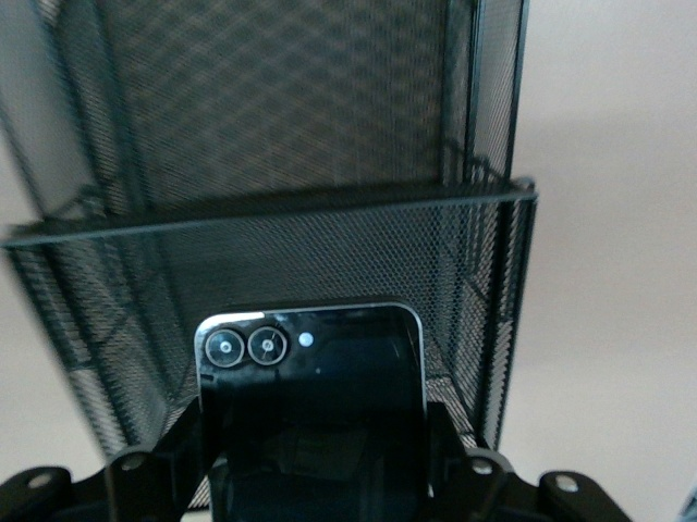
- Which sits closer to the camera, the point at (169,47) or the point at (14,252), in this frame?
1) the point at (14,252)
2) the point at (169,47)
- 1
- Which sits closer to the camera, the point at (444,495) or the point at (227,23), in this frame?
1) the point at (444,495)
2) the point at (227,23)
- 1
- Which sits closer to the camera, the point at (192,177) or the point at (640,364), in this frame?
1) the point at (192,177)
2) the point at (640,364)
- 1
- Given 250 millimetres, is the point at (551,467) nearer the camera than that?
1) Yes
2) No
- 2
